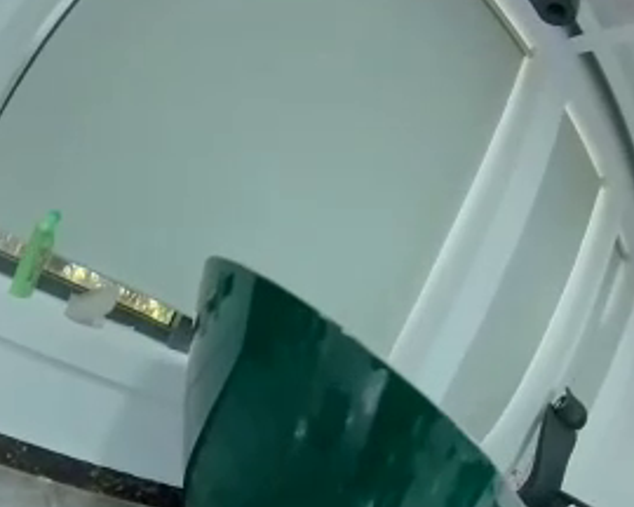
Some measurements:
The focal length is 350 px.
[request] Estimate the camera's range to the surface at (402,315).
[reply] ~147.5 centimetres
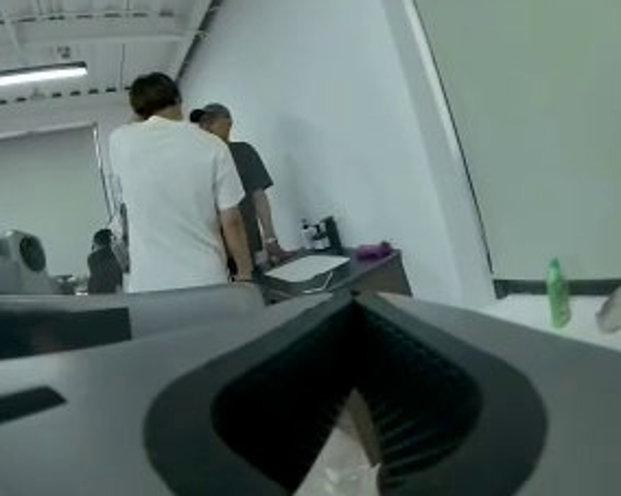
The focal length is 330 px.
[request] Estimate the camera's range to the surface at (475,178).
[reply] ~120.6 centimetres
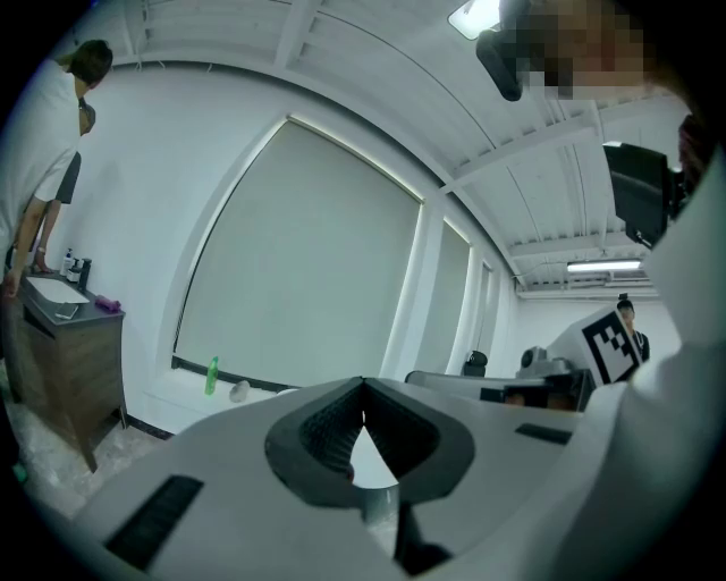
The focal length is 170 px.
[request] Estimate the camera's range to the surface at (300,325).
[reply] ~115.7 centimetres
